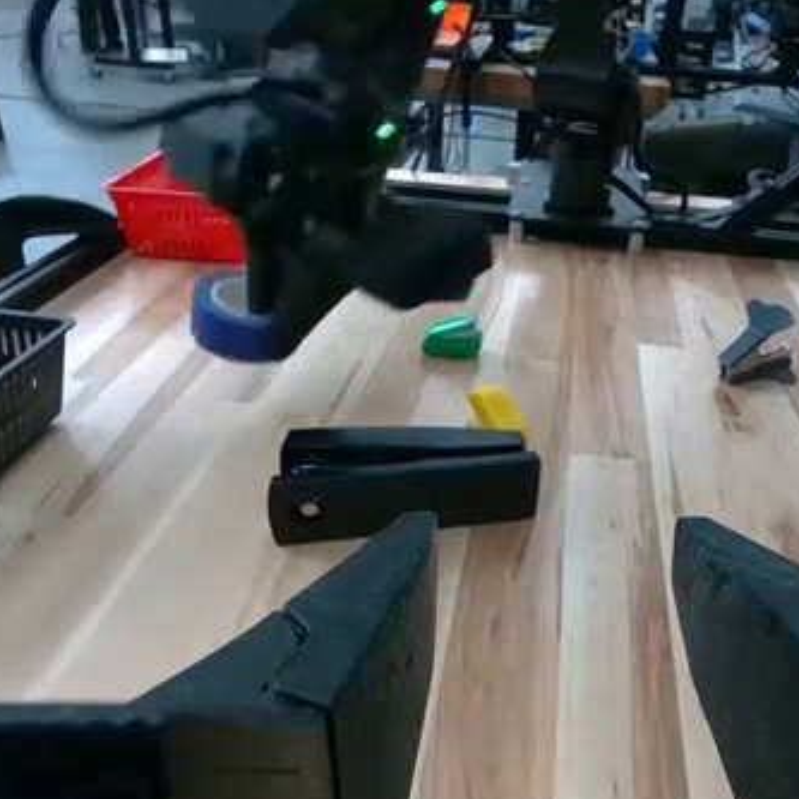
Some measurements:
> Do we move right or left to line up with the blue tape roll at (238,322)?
From what I can see, left.
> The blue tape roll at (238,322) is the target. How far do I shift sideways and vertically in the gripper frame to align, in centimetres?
It's 14.1 centimetres to the left and 3.1 centimetres down.
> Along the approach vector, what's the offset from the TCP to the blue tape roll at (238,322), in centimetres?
Estimated 30.2 centimetres.
